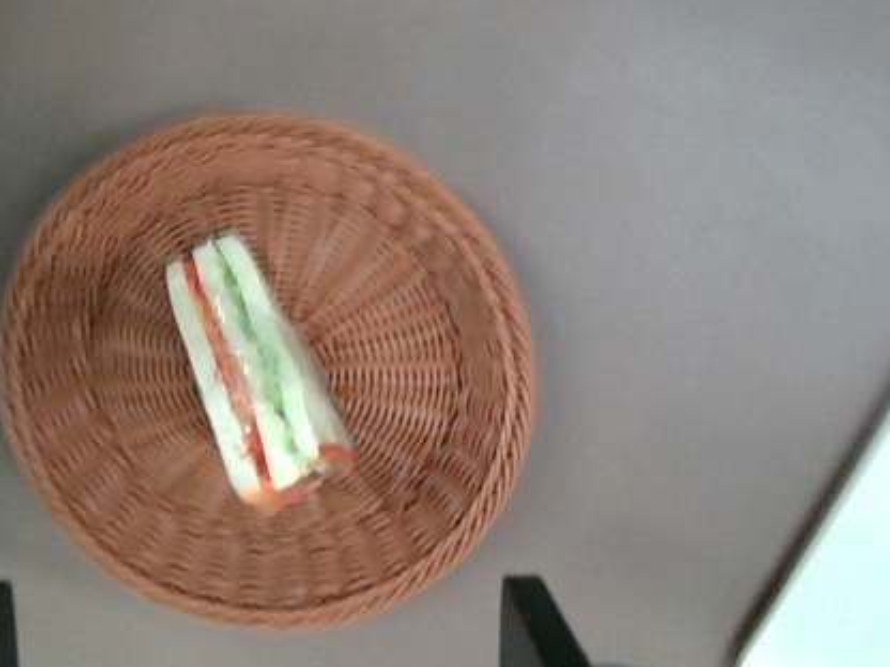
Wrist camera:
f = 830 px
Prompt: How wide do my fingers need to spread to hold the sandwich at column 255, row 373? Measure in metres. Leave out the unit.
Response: 0.057

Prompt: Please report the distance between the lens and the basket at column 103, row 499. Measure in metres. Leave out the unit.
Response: 0.496

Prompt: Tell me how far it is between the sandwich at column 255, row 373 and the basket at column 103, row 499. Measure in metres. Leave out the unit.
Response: 0.158

